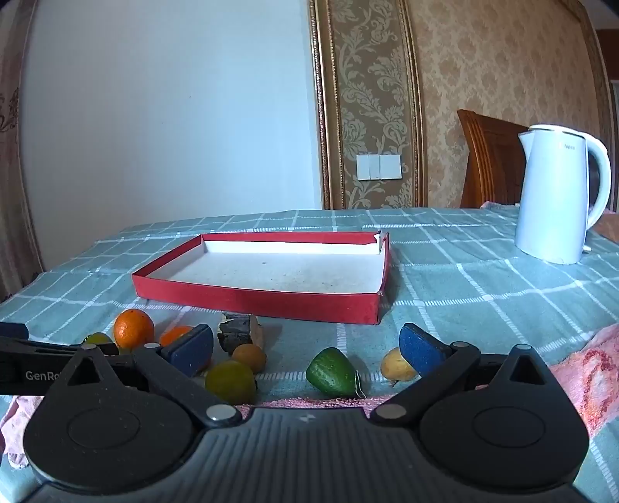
What's the camera depth reading for pixel (424, 281)?
A. 34.0 cm
B. 17.7 cm
A
Please estimate how far pixel (424, 281) lies from pixel (254, 51).
A. 162.0 cm
B. 94.2 cm
C. 54.8 cm
D. 31.8 cm
B
Depth reading at pixel (361, 14)?
A. 74.9 cm
B. 12.5 cm
C. 41.3 cm
D. 22.8 cm
A
what depth is pixel (71, 215) at
A. 121.6 cm
B. 251.0 cm
C. 174.7 cm
D. 84.6 cm
D
Which one is closer up, pixel (440, 250) or pixel (106, 148)?
A. pixel (106, 148)
B. pixel (440, 250)
B
What distance separates pixel (254, 51) from the camera?
A. 35.8 cm
B. 80.8 cm
C. 53.8 cm
B
Need depth of pixel (197, 139) from the camera.
A. 44.1 cm
B. 176.3 cm
C. 88.2 cm
C
